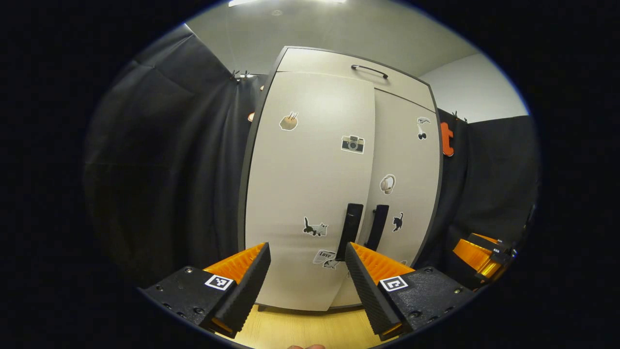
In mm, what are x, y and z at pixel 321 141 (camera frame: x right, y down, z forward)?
(22, -75, 286)

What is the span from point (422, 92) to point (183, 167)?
39.96 inches

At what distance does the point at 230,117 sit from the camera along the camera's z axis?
30.83 inches

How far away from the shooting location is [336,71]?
1.117 feet

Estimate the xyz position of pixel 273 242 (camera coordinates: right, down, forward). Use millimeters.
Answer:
(-72, 150, 279)

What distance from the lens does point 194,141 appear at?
569 millimetres

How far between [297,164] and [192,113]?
0.628 metres

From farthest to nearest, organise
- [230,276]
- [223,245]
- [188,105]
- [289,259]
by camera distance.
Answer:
[223,245]
[188,105]
[289,259]
[230,276]

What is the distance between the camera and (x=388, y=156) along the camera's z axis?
33.9 cm

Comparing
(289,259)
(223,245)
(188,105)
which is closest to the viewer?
(289,259)

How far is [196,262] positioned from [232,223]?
38.1 cm

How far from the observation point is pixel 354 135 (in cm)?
28.9

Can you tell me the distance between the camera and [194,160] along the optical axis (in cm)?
59.8

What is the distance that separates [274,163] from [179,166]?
0.535 meters

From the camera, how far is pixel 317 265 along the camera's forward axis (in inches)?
11.20

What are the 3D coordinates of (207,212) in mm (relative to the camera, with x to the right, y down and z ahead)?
(-562, 223, 695)

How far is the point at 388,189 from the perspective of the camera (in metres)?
0.338

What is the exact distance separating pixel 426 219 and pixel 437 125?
339 millimetres

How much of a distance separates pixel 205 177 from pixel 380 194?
79.4 cm

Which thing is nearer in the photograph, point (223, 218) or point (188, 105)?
point (188, 105)

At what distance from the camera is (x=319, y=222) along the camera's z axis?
284 millimetres

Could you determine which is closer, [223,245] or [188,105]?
[188,105]
